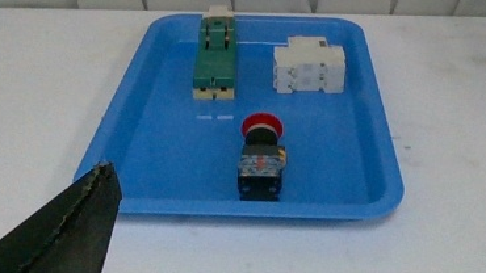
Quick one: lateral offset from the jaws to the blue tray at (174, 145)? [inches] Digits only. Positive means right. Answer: -4.1
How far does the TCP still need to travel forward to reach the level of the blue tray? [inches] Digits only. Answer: 12.5
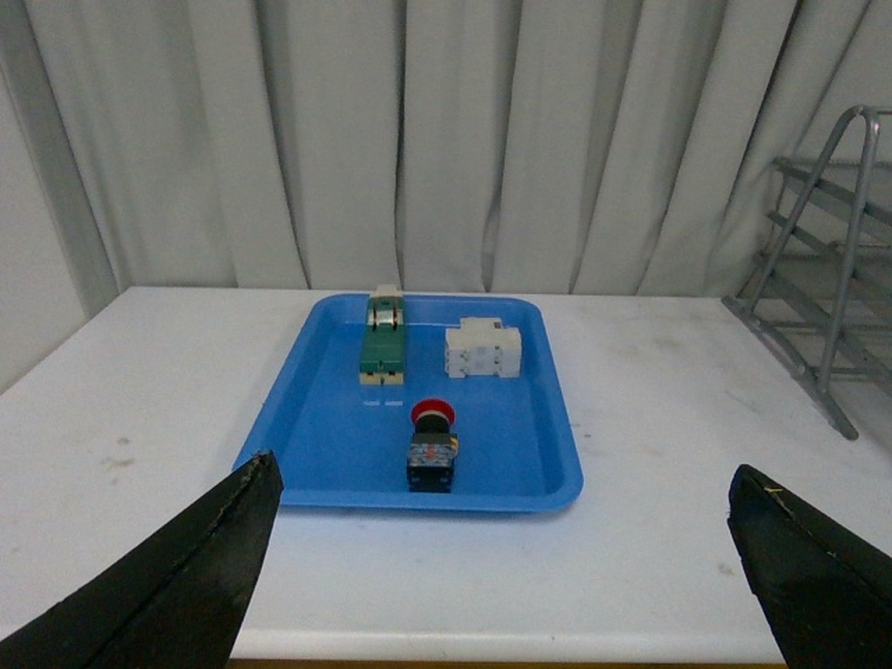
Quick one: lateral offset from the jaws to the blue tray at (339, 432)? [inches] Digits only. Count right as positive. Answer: -4.1
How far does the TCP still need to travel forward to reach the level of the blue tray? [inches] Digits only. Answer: 12.5
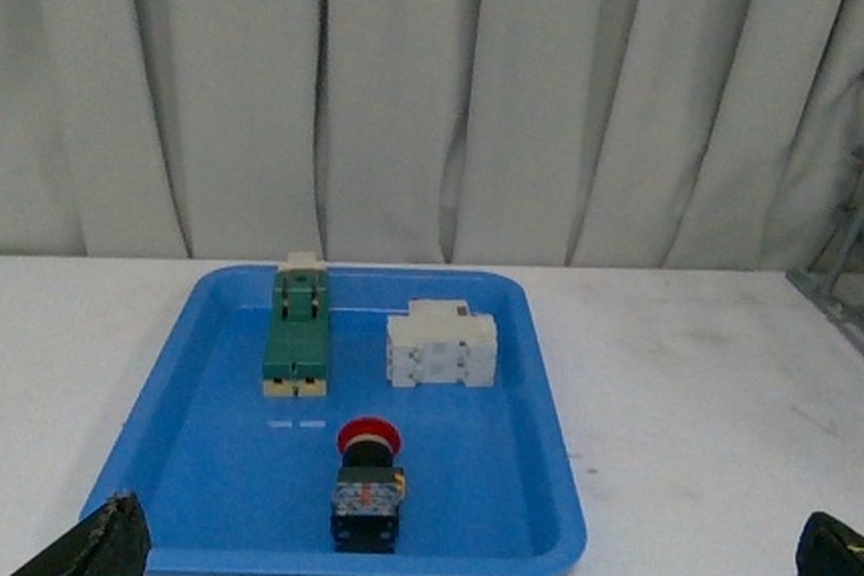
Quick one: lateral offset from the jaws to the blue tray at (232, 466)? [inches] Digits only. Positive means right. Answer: -4.1
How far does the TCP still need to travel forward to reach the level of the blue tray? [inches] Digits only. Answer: 12.5
